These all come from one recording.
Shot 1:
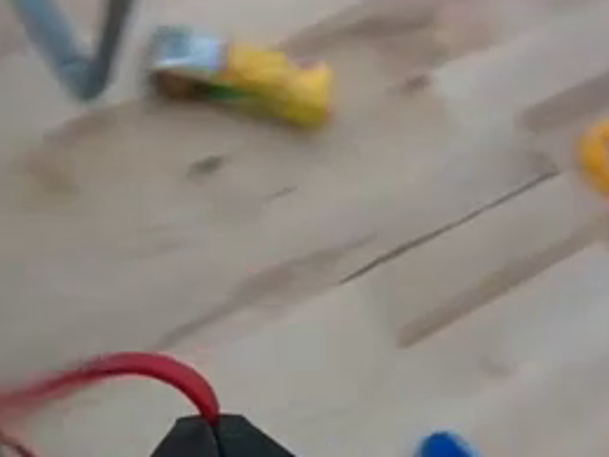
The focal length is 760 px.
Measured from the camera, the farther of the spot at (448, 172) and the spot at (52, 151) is the spot at (448, 172).
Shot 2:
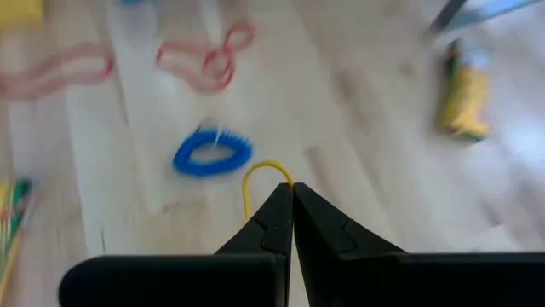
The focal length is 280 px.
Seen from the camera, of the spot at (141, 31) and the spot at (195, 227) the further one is the spot at (141, 31).
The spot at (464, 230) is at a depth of 228mm.
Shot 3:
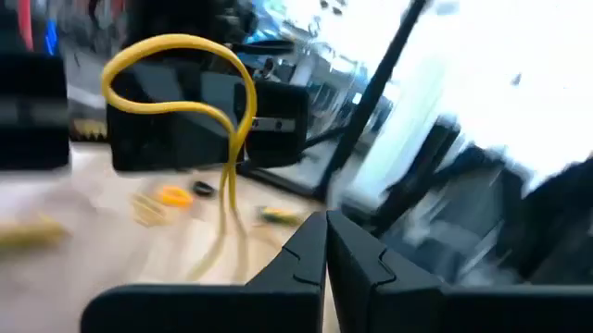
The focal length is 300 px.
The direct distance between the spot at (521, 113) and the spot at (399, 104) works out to 1387mm.
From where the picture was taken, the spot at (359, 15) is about 4138mm away.
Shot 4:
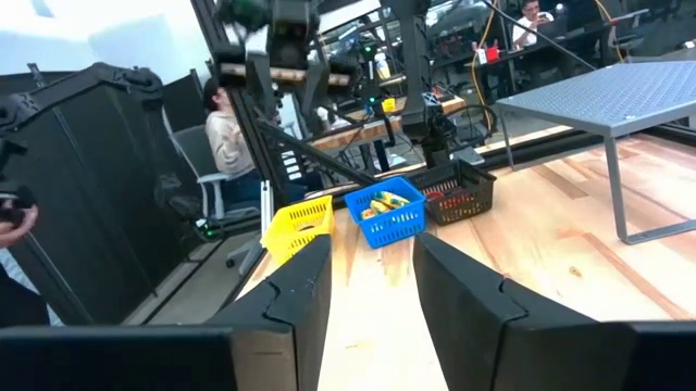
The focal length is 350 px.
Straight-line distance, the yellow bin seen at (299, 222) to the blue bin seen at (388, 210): 210mm.
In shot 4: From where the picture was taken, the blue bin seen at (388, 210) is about 578mm away.
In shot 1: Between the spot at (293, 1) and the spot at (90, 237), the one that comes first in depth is the spot at (90, 237).
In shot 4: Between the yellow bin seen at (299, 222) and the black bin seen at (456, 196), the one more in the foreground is the black bin.
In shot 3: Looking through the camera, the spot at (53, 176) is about 413mm away.
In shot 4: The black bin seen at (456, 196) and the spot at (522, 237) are 114mm apart.
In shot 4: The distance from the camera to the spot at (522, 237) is 459mm.
